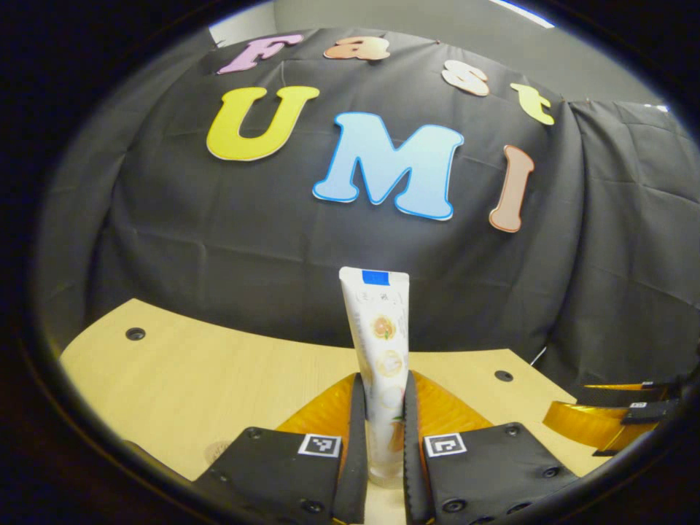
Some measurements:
Can you tell how far the desktop at [208, 372] is from the camera, in meters? A rough figure will do.
0.32
How much farther into the scene does the point at [449, 389] lie than the white toothpaste tube at [378, 343], in meters? A rough figure will do.
0.27
What is the direct line distance between the point at [449, 389] and the desktop at [208, 372], in meters? A rough figure will do.
0.47
what's the real distance the white toothpaste tube at [378, 343] to the point at [267, 195]
Use meters. A rough figure will do.
0.57
I'd like to know which is nearer the camera: the point at [557, 261] or the point at [218, 362].
point at [218, 362]
